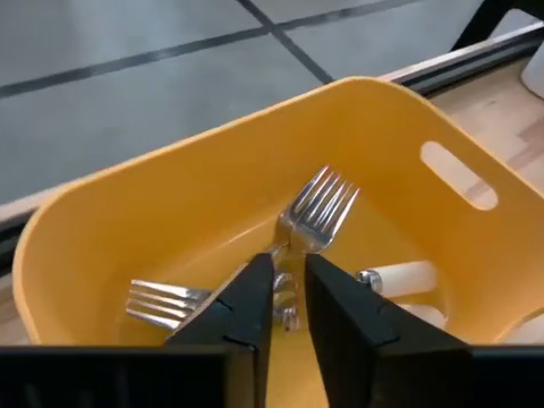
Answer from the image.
hey which is further back, the point at (102, 260) or the point at (27, 58)
The point at (27, 58).
Is the point at (371, 25) more in the foreground than the point at (67, 74)? Return a boolean.
False
hey which is further back, the point at (75, 59) or the point at (303, 326)
The point at (75, 59).
camera to the point at (190, 124) distance pls
4.8ft.
